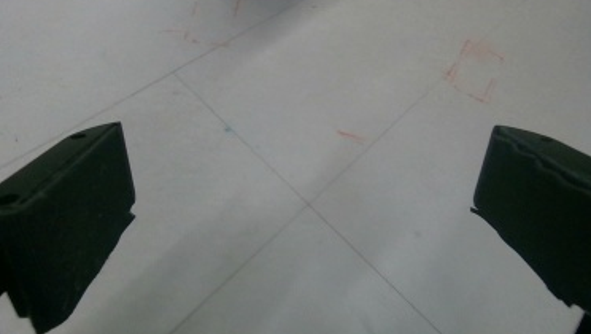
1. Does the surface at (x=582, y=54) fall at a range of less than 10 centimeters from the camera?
no
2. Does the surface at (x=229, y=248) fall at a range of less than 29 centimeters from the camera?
yes
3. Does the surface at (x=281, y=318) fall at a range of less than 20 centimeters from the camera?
yes
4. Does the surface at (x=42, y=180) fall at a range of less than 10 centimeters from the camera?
yes
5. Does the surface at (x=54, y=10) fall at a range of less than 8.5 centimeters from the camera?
no
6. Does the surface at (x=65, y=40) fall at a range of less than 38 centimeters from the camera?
yes
